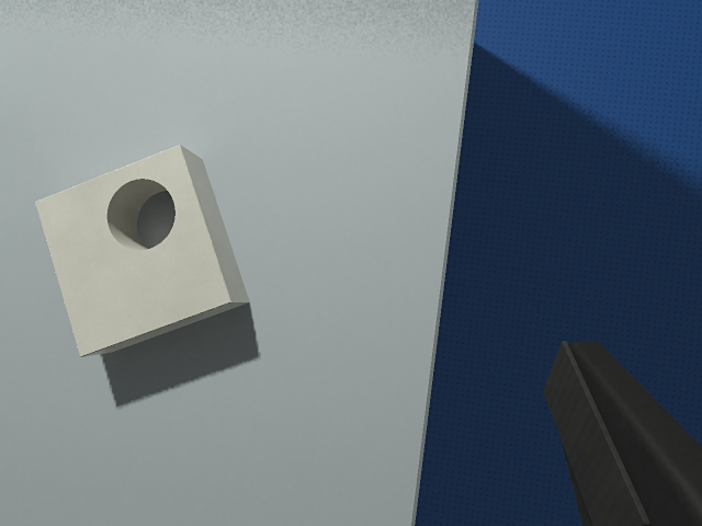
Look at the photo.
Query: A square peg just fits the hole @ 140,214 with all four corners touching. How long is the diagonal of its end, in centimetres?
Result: about 3.9 centimeters
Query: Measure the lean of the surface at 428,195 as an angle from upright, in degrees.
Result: about 90 deg
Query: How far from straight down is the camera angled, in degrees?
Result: about 8 deg
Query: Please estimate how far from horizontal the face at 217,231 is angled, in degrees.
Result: about 90 deg
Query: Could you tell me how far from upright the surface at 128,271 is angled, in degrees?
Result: about 90 deg
